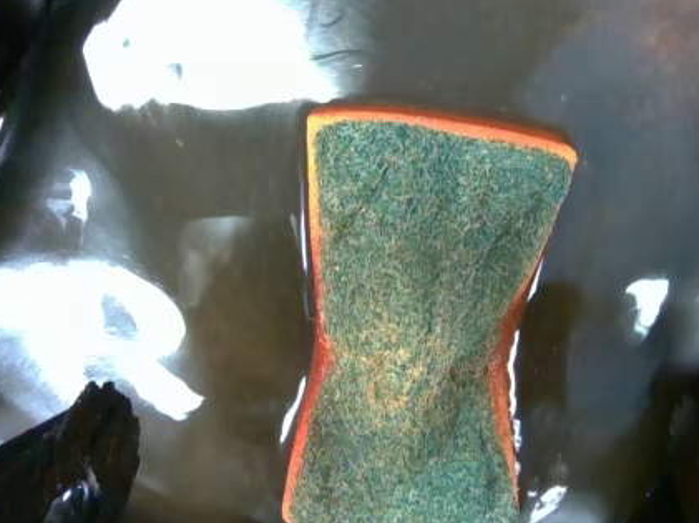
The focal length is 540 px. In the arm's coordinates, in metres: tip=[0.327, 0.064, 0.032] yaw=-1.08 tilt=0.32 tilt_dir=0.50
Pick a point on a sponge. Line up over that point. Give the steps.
Sponge: pixel (440, 186)
Where the gripper would land: (400, 360)
Error right in the image ≈ 0.008 m
Error up in the image ≈ 0.040 m
Image right, in the arm's axes = (cos(yaw), sin(yaw)) = (cos(-1.08), sin(-1.08)) = (0.471, -0.882)
Image up, in the arm's axes = (-sin(yaw), cos(yaw)) = (0.882, 0.471)
Move = error right * image right + error up * image up = 0.008 * (0.471, -0.882) + 0.040 * (0.882, 0.471) = (0.039, 0.012) m
New position = tip + move = (0.327, 0.064) + (0.039, 0.012) = (0.366, 0.076) m
Length of the move = sqrt(0.039^2 + 0.012^2) = 0.041 m
Lined up to begin with (within 0.02 m)? 0.041 >= 0.02, so no
